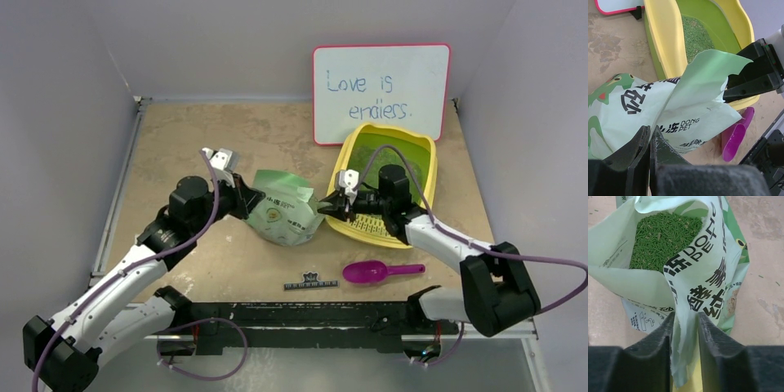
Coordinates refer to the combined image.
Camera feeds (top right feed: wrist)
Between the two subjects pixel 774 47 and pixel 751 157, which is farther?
pixel 751 157

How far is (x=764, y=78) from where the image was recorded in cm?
24.4

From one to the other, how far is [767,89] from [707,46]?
380 millimetres

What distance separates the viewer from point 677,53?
0.35m

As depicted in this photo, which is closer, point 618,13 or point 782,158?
point 618,13

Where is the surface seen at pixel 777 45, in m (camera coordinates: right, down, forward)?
(0.112, -0.066, 0.238)

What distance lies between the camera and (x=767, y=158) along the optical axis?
0.52 meters

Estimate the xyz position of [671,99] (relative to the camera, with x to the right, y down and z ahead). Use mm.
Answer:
(-13, 2, 151)

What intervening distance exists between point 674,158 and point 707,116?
4.74 inches

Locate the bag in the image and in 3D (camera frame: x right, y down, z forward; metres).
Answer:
(647,106), at (-0.044, 0.010, 0.196)

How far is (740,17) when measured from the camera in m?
0.50

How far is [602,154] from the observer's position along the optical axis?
187 mm

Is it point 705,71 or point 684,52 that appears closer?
point 705,71

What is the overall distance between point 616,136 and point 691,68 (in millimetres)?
110

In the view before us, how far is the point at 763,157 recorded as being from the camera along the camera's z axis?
0.52 m

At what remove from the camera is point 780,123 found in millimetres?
646

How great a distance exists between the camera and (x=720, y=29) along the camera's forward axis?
58.6 centimetres

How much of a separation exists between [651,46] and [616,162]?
15.40 inches
